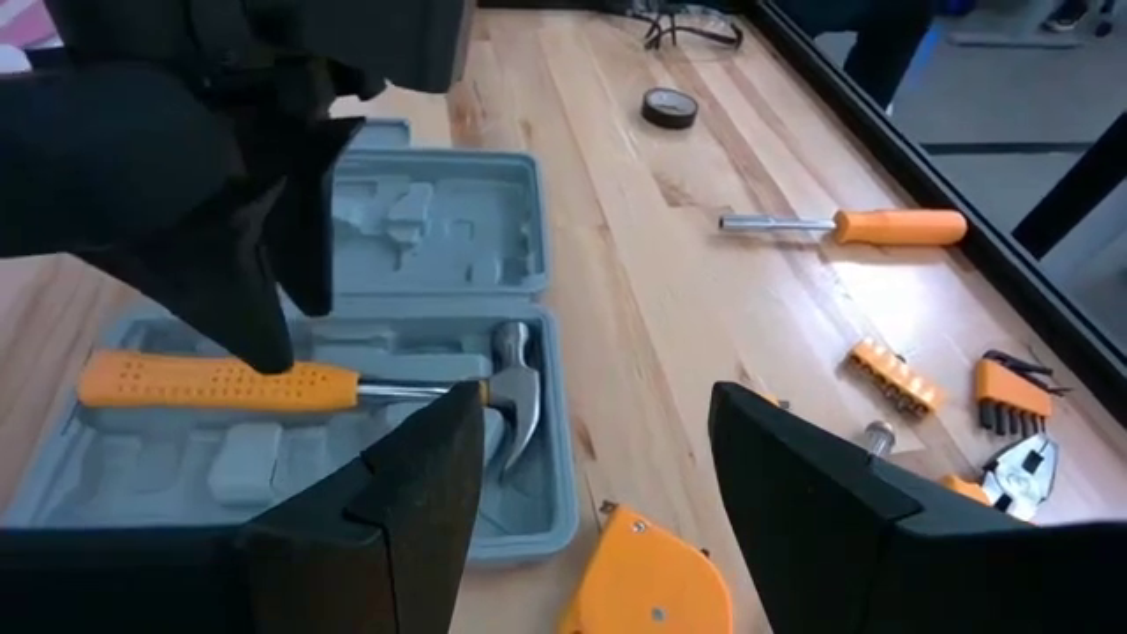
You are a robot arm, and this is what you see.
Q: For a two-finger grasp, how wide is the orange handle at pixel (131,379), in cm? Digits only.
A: 2.0
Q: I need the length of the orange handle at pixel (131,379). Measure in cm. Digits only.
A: 10.8
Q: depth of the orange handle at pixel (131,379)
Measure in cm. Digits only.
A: 23.3
